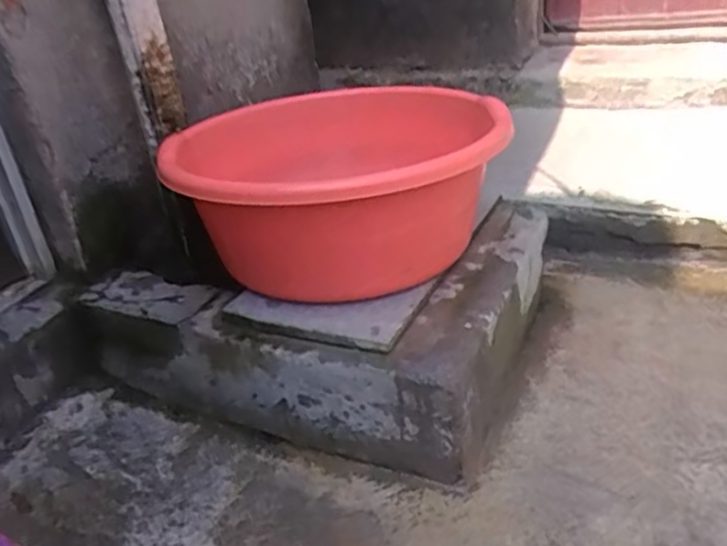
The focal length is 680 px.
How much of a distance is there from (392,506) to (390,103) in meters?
0.775

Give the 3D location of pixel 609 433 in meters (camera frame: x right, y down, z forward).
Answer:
(0.373, 0.244, 1.023)

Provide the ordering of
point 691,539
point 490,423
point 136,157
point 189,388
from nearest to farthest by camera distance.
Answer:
point 691,539 < point 490,423 < point 189,388 < point 136,157

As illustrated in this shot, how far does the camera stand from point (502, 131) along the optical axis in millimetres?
1046

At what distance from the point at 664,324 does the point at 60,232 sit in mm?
1122

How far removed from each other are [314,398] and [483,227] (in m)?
0.496

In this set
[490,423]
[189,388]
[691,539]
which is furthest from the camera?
[189,388]

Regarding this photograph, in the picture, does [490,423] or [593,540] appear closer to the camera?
[593,540]

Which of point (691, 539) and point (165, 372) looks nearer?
point (691, 539)

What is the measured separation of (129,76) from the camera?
1.132 m

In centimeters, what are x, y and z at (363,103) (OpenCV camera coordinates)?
(-0.1, -33.5, 133.7)

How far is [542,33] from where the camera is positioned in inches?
87.70

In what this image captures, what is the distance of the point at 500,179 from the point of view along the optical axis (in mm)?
1888

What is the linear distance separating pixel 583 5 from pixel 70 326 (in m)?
1.800

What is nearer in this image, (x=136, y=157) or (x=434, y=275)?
(x=434, y=275)

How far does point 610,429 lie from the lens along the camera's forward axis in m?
1.029

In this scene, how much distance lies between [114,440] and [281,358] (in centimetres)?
33.0

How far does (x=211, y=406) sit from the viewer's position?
1136mm

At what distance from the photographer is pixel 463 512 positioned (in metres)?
0.933

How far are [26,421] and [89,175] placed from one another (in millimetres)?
430

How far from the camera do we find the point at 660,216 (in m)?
1.429

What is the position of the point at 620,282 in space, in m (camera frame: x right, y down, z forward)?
(0.546, 0.020, 1.435)

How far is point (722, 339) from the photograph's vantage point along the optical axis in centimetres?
122.5
